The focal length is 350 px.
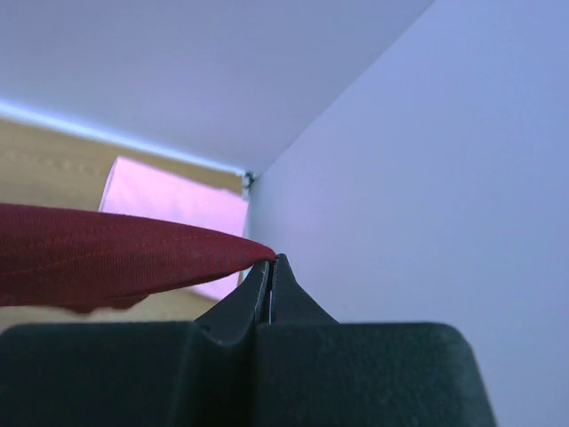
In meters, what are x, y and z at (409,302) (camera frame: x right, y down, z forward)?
(0.125, 0.089, 0.355)

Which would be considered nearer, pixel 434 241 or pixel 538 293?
pixel 538 293

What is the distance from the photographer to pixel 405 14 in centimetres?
41.4

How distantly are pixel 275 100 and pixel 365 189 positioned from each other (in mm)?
214

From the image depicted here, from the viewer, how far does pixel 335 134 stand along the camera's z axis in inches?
21.00

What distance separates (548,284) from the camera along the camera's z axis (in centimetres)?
25.0

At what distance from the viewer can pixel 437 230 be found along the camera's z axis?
0.34 m

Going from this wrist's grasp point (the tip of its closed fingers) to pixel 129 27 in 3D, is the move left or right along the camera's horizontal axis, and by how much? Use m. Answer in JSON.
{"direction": "left", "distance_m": 0.187}

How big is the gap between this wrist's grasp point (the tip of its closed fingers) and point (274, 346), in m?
0.12

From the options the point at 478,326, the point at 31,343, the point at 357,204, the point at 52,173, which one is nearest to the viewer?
the point at 31,343

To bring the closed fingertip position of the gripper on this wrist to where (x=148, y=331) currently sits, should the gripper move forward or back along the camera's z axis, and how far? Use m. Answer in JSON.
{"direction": "back", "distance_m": 0.115}

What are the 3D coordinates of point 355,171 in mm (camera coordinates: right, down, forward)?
(93, -60, 474)

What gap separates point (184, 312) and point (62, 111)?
376mm

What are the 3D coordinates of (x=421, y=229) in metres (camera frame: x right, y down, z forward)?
(0.139, 0.015, 0.359)

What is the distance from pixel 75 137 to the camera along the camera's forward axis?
56.9cm

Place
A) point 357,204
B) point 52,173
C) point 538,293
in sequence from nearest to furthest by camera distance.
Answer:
point 538,293 < point 357,204 < point 52,173

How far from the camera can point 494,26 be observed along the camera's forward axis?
1.075 ft

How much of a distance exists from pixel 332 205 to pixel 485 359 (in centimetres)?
27.9

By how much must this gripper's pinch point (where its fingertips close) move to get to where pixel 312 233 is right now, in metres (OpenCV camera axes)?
(0.045, 0.008, 0.387)

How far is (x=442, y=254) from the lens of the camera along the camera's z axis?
333 mm

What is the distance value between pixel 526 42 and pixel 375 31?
7.32 inches

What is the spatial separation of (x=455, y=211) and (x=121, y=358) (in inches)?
13.58

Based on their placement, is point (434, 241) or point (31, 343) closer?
point (31, 343)

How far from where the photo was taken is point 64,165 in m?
0.54

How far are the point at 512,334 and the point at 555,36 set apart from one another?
241mm

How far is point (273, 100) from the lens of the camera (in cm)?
54.7
